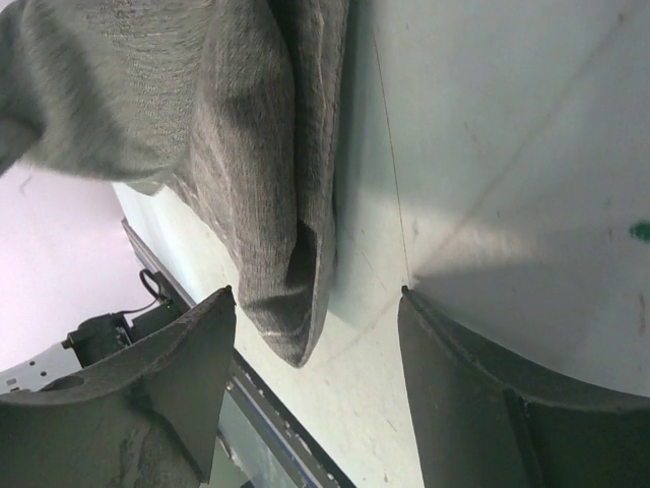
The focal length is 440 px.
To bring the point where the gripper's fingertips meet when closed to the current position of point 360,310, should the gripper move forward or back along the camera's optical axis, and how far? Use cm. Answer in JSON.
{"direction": "forward", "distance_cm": 3.5}

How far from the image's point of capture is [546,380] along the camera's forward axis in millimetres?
73

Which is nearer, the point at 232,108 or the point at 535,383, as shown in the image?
the point at 535,383

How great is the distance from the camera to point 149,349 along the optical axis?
0.090 meters

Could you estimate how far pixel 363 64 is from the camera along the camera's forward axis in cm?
12.0

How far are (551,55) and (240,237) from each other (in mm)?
114

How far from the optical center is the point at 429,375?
0.339 feet

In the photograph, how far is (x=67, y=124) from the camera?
18.8cm

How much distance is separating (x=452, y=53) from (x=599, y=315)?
6.5 cm

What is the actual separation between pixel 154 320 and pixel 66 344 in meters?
0.106

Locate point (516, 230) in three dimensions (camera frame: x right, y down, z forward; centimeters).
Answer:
(4.5, -0.3, 10.3)

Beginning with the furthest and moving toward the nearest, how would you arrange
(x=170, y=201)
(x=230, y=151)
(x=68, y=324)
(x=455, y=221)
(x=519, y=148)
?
(x=68, y=324) > (x=170, y=201) > (x=230, y=151) > (x=455, y=221) > (x=519, y=148)

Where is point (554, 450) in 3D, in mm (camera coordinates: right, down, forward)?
(28, 25, 53)

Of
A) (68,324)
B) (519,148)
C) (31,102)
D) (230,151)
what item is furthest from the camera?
(68,324)

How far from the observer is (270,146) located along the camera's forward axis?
138 mm

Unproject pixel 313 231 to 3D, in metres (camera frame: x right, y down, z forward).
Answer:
(-0.004, -0.005, 0.161)

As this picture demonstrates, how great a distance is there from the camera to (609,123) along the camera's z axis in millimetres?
77

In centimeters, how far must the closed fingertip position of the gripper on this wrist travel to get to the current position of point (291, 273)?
2.9

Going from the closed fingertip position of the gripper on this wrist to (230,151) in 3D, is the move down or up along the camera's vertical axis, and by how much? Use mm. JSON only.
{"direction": "up", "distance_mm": 46}

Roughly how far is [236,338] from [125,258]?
0.536 metres

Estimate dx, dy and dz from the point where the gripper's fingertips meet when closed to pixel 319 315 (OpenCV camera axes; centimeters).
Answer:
(0.1, 1.3, 3.5)

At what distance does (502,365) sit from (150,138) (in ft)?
0.635

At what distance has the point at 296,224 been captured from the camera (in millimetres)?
162

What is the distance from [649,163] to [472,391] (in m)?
0.049

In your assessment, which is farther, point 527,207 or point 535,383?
point 527,207

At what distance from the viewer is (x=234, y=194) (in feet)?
0.496

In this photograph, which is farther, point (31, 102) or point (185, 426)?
point (31, 102)
